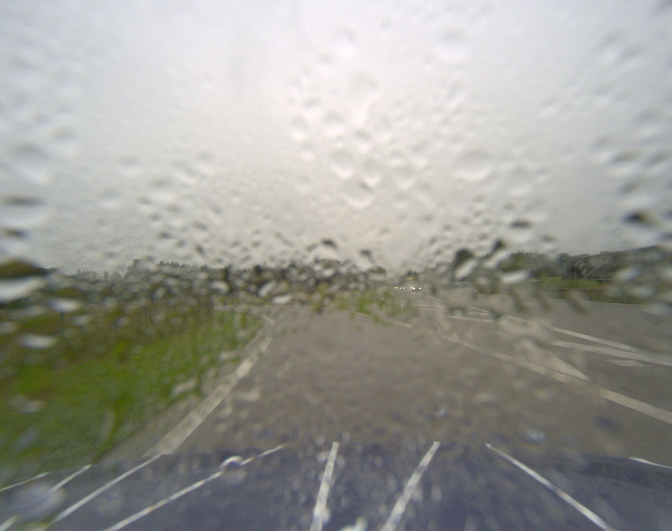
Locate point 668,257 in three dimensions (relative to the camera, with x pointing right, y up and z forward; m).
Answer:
(25.67, 0.56, 23.12)

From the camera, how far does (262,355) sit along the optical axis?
780cm

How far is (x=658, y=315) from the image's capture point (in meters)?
11.7

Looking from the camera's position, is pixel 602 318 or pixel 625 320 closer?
pixel 625 320

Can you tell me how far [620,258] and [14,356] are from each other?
40035mm

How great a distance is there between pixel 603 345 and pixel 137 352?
1265 centimetres

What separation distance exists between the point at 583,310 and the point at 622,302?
469 centimetres

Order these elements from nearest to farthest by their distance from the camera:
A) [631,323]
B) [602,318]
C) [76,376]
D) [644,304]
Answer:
[76,376], [631,323], [602,318], [644,304]

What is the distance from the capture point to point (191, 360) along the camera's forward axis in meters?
8.01

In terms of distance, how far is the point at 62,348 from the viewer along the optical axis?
689 cm

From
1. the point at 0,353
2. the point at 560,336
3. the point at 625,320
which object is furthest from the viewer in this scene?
the point at 625,320

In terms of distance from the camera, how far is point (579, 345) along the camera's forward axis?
22.8 feet

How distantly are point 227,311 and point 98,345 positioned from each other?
20796 mm

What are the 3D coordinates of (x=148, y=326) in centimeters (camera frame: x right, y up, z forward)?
(-654, -214, 1022)

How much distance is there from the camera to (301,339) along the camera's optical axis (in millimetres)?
10131

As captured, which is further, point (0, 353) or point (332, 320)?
point (332, 320)

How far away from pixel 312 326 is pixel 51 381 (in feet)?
29.9

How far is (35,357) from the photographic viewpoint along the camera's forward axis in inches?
250

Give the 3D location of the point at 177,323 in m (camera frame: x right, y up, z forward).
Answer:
(-6.82, -2.53, 12.59)

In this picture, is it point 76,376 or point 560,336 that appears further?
point 560,336

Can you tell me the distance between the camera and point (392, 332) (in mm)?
10466

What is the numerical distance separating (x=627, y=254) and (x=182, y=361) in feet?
119

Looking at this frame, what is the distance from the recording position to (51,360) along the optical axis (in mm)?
6628
